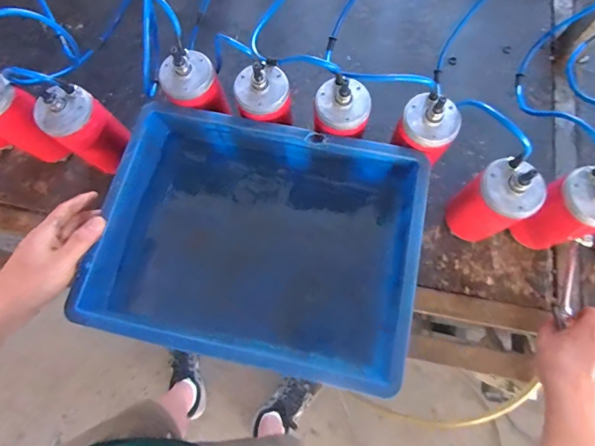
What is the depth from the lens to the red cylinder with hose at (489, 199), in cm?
55.9
